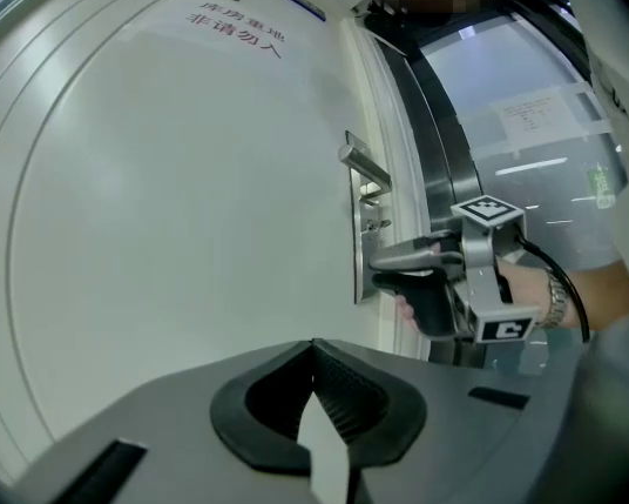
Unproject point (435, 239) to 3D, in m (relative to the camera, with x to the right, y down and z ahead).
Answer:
(0.138, -0.015, 0.179)

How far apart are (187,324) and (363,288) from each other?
0.26 meters

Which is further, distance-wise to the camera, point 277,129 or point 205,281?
point 277,129

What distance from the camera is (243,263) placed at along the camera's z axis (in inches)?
7.06

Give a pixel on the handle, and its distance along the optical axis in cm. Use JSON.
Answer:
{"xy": [367, 168], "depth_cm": 22.9}

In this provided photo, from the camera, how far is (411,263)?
0.617 ft

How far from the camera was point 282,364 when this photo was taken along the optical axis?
0.07m

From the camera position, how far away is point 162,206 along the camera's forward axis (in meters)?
0.13

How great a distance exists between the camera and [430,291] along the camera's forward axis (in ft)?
0.58

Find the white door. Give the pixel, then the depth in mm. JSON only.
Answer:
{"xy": [167, 213], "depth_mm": 131}

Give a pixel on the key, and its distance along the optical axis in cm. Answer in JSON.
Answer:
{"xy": [374, 226], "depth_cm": 32.7}

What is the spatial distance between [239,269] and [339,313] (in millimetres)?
168

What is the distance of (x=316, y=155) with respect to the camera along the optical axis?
259 mm

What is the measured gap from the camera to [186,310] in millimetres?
137

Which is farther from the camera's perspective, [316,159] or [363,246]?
[363,246]

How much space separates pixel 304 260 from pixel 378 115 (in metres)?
0.41

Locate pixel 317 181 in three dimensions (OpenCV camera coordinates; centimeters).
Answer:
(0.5, -10.7, 25.7)

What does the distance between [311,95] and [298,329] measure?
0.39m

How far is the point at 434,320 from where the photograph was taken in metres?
0.17

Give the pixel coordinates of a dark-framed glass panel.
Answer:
(519, 130)

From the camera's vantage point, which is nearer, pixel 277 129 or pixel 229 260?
pixel 229 260
